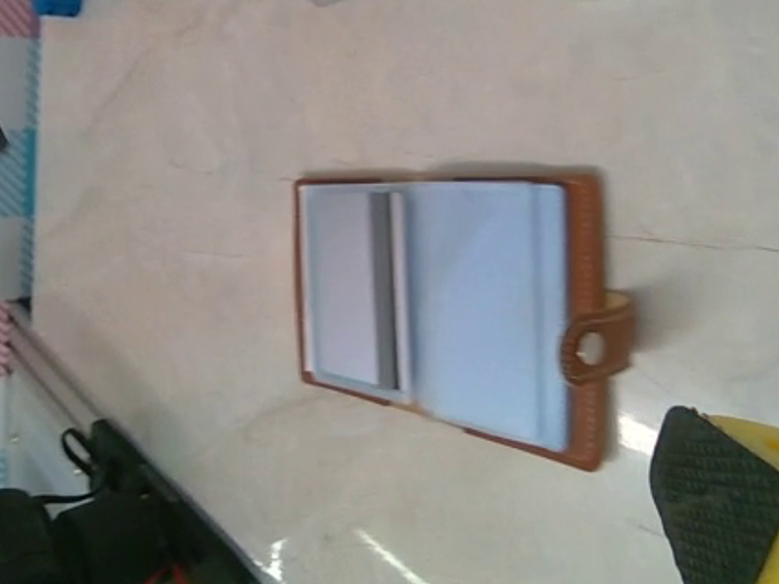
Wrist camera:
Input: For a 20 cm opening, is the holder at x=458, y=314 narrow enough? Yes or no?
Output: Yes
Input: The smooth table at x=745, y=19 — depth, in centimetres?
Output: Somewhere near 21.1 cm.
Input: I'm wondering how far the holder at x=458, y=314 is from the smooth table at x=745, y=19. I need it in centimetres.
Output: ~14.1 cm
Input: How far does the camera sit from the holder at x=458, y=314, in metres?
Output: The holder at x=458, y=314 sits about 0.284 m away.
